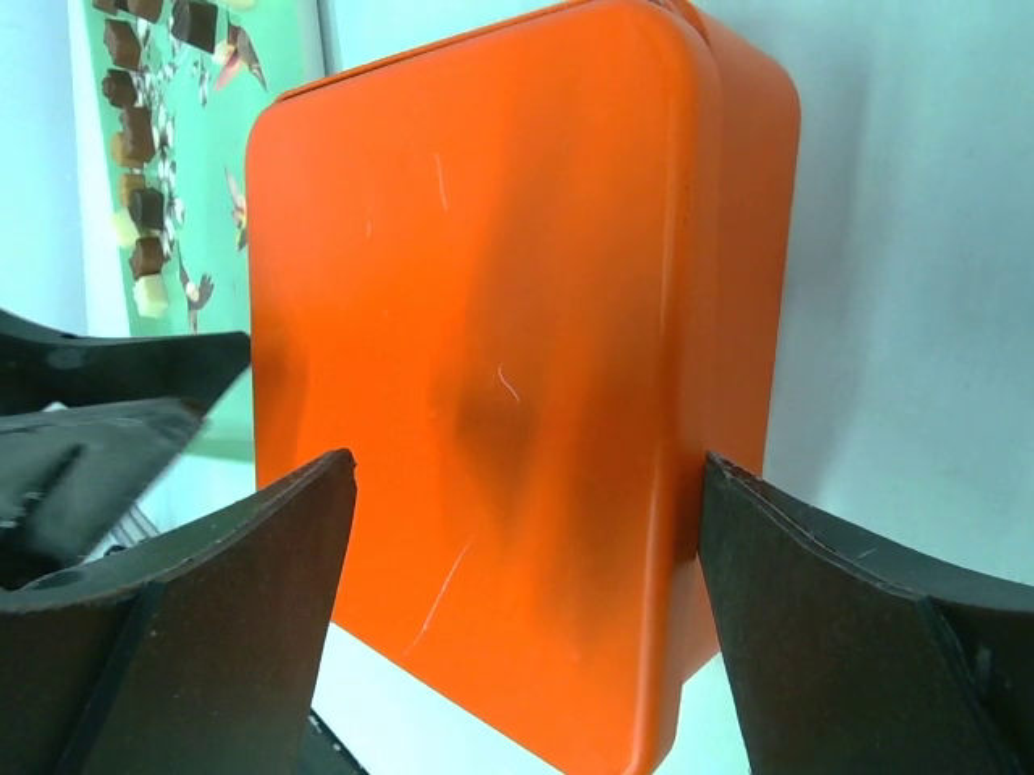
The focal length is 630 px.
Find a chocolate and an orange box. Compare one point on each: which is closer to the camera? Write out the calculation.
Chocolate: at (202, 25), depth ~ 36.8 cm
Orange box: at (519, 225), depth ~ 14.2 cm
Compare the depths: 14.2 < 36.8
Closer: orange box
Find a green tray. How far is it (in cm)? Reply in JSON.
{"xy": [202, 121], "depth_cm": 39.5}
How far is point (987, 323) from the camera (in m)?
0.14
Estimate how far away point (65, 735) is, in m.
0.06
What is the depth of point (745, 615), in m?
0.11
